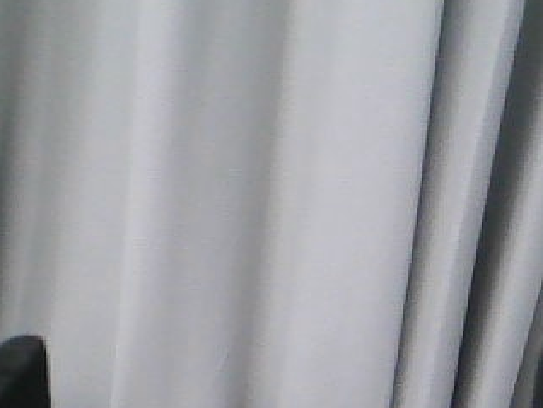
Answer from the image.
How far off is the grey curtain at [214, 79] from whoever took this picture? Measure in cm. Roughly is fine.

Approximately 63 cm

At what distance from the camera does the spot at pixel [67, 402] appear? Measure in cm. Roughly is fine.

Approximately 72 cm

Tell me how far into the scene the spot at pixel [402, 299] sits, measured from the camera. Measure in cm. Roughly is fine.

Approximately 68 cm

